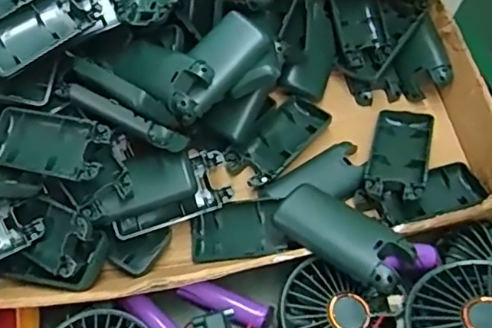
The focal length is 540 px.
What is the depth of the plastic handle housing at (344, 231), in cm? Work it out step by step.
Endpoints: (281, 202), (399, 276)
Real size ≈ 9.4 cm
Apparent size = √((399 - 281)² + (276 - 202)²) = 139 px
Distance from the camera = focal length × real size / apparent size = 540 × 9.4 / 139 = 36.5 cm
